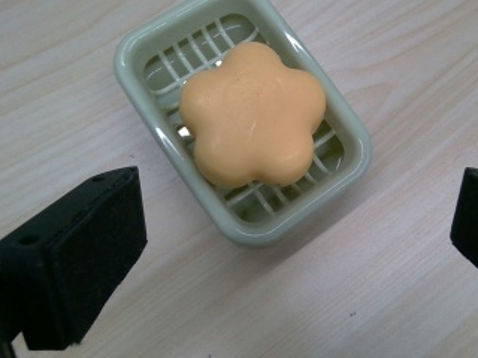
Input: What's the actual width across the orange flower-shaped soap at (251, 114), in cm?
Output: The orange flower-shaped soap at (251, 114): about 6.1cm.
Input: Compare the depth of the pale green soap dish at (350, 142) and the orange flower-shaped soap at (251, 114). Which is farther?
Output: The pale green soap dish.
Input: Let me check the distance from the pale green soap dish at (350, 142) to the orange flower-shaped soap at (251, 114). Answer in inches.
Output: About 2.0in.
